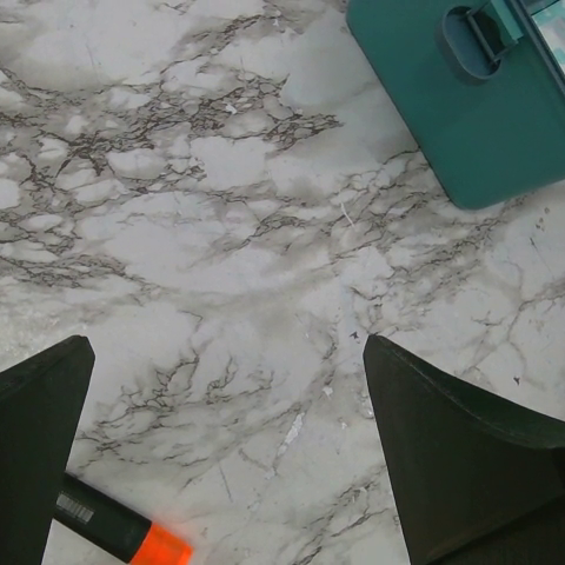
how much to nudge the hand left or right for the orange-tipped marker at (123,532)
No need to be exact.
Left by 7 centimetres

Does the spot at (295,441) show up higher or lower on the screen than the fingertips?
Lower

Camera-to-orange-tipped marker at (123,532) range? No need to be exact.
28 centimetres

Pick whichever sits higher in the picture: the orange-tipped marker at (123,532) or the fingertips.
The fingertips

